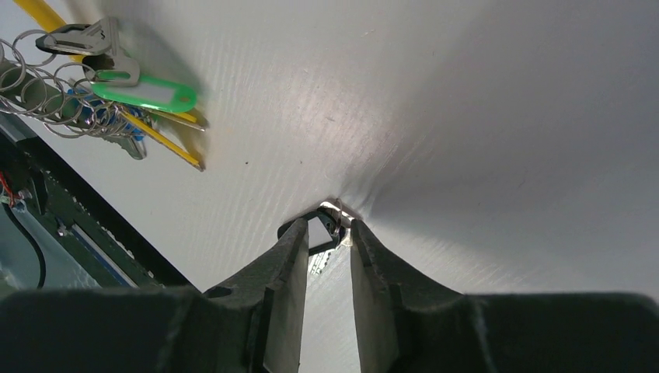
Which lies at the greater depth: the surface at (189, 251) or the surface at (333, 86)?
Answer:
Probably the surface at (189, 251).
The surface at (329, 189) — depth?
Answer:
Estimated at 159 mm.
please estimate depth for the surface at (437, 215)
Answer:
It's about 136 mm away.
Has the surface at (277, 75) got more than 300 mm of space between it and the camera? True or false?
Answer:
False.
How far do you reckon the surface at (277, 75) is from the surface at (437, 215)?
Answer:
Around 91 mm.
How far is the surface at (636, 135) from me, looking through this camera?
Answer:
93 mm or so.
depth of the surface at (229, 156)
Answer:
Looks like 185 mm.
